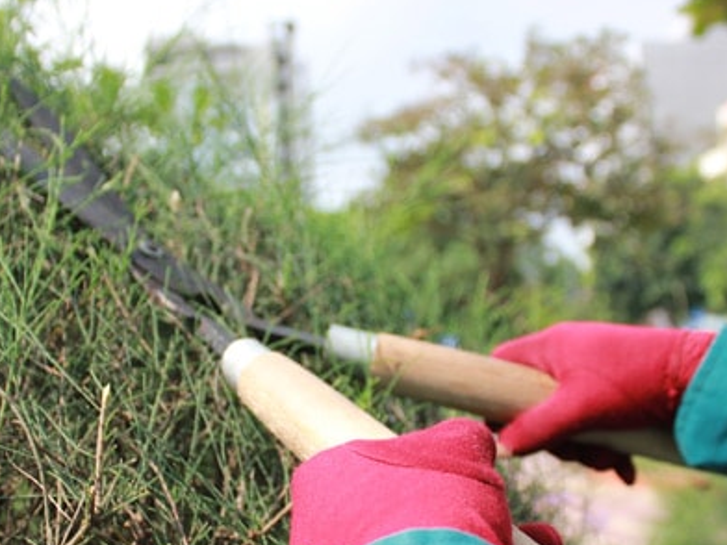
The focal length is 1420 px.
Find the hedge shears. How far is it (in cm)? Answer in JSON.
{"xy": [251, 332], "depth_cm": 84.2}
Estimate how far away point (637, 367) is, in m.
0.924
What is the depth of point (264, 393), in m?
0.738
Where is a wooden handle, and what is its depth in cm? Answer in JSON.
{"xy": [345, 421], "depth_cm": 71.1}
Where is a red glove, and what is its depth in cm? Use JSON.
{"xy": [397, 497], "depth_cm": 64.7}
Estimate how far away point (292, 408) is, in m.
0.725
